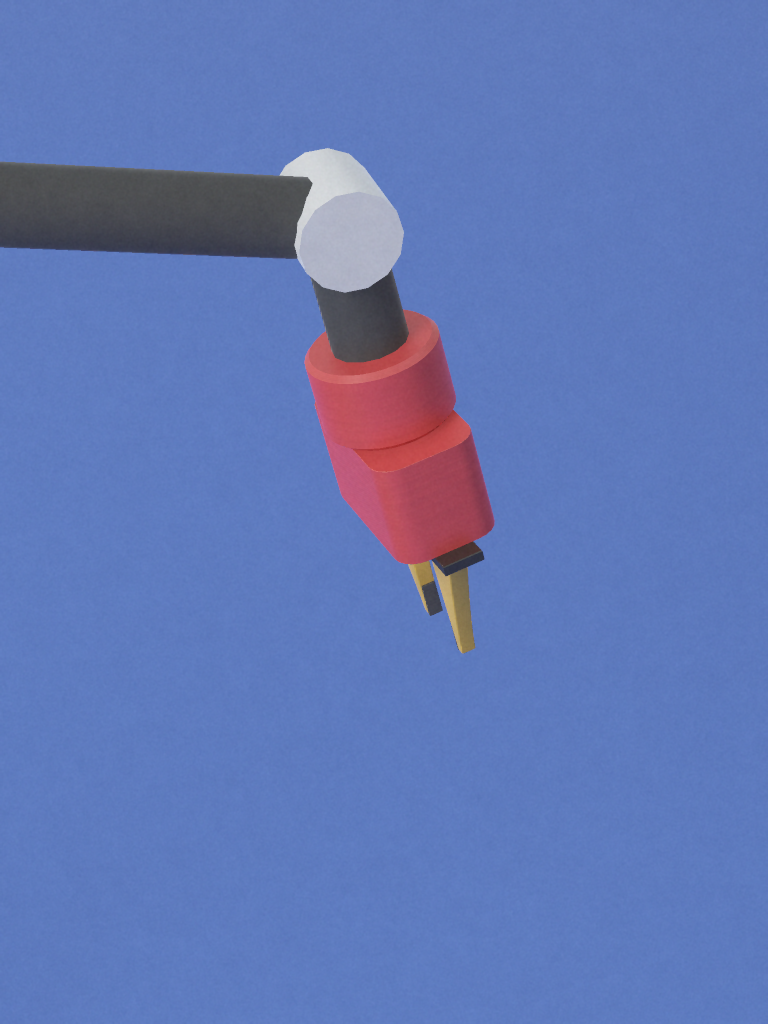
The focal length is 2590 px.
Which one is closer up, pixel (282, 514) or pixel (343, 327)? Answer in a sentence.
From the camera's viewpoint, the closer of pixel (282, 514) and pixel (343, 327) is pixel (343, 327).
which is deeper pixel (139, 124) or pixel (445, 626)
Answer in a sentence.
Depth comparison of pixel (139, 124) and pixel (445, 626): the farther is pixel (139, 124).
What's the depth to pixel (337, 392)? No need to be exact. Answer in a sentence.
The z-distance from the camera to pixel (337, 392) is 4 ft.
